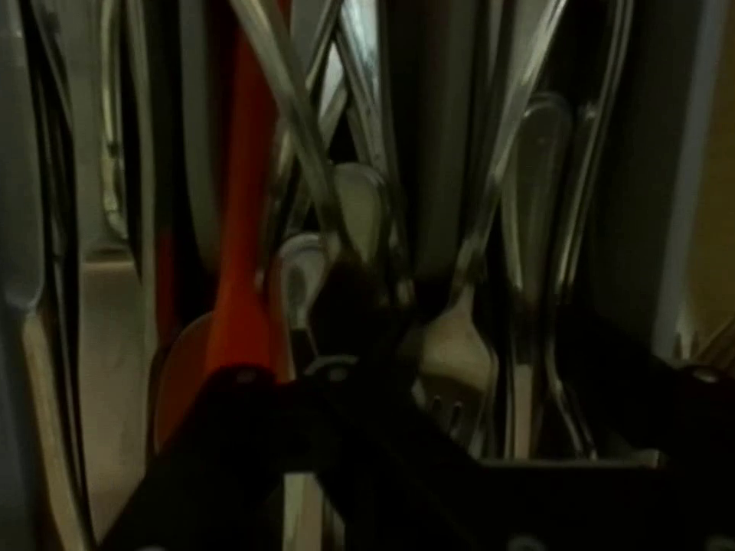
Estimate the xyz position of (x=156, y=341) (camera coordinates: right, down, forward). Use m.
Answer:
(-0.058, 0.018, 0.155)

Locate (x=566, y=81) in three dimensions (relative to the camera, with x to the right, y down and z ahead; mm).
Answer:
(56, -55, 157)

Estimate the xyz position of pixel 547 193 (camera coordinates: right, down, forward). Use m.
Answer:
(0.051, -0.023, 0.159)

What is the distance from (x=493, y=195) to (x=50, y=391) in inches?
5.30

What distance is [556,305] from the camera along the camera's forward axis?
165 mm

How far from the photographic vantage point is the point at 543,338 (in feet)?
0.551

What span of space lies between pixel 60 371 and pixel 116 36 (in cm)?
9.2

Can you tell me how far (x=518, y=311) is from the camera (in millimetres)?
163

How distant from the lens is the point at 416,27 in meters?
0.153

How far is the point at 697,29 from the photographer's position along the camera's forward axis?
0.434 ft

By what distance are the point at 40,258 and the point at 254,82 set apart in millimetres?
73

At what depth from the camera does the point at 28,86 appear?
13.7 centimetres

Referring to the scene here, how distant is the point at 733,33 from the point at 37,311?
0.717ft

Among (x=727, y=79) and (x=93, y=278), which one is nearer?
(x=93, y=278)

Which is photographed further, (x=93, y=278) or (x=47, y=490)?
(x=47, y=490)

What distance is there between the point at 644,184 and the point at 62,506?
19.1cm

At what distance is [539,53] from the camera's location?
0.141 metres

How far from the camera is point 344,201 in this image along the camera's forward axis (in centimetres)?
15.7

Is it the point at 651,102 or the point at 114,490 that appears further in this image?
the point at 114,490

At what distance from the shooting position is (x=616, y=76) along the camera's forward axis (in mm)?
153

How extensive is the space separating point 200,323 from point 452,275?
72 mm
